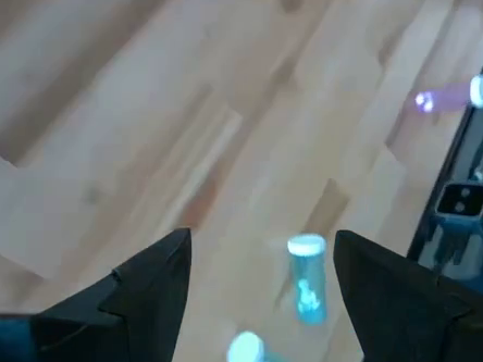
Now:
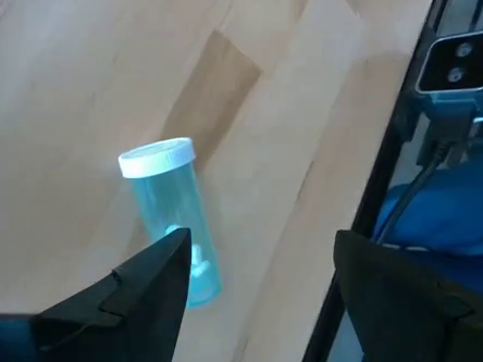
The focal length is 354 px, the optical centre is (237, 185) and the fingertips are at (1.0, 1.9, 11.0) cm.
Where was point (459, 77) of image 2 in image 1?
[462, 209]
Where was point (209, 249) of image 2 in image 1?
[323, 297]
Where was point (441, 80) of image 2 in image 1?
[450, 209]
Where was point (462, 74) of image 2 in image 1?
[464, 207]
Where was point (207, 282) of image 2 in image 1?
[320, 312]
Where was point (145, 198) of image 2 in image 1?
[294, 265]
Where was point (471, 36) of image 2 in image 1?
[469, 185]
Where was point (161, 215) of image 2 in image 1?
[298, 275]
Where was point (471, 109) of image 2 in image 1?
[469, 230]
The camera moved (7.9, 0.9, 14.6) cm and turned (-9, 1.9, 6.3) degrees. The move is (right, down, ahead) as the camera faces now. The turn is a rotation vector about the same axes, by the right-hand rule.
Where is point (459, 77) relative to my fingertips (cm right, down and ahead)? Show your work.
Match in image 1: (462, 209)
Lens distortion: small
With the camera's turn undone = (462, 209) rotated by (9, -1.9, -6.3) degrees = (446, 130)
Disparity in y = 130 − 77 = 53 px
Pixels from centre = 130 − 185 = -55 px
Depth = (focal length × move down − pixels from centre × move ahead) ÷ disparity = (354 × 0.9 − (-55) × 14.6) ÷ 53 = (318.6 − (-803)) ÷ 53 = 1121.6 ÷ 53 = 21.2 cm
Right of the camera ≈ 13.5 cm
Down from the camera ≈ -6.5 cm
From the fingertips = (right, down, depth) − fingertips = (13.5, -6.5, 21.2) − (1.0, 1.9, 11.0) = (12.5, -8.4, 10.2) cm
Would the fingertips close on that exact spot? no
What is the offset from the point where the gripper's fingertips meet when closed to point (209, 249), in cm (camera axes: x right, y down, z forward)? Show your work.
Match in image 1: (323, 297)
Lens distortion: small
With the camera's turn undone = (323, 297) rotated by (9, -1.9, -6.3) degrees = (316, 229)
Disparity in x = 316 − 209 = 107 px
Pixels from centre = 316 − 237 = 79 px
Depth = (focal length × move right − pixels from centre × move ahead) ÷ disparity = (354 × 7.9 − 79 × 14.6) ÷ 107 = (2796.6 − 1153.4) ÷ 107 = 1643.2 ÷ 107 = 15.4 cm
Right of the camera = (x − centre x) × depth ÷ focal length = (209 − 237) × 15.4 ÷ 354 = -1.2 cm
Down from the camera = (y − centre y) × depth ÷ focal length = (249 − 185) × 15.4 ÷ 354 = 2.8 cm
From the fingertips = (right, down, depth) − fingertips = (-1.2, 2.8, 15.4) − (1.0, 1.9, 11.0) = (-2.2, 0.9, 4.4) cm
Would the fingertips close on that exact spot? no
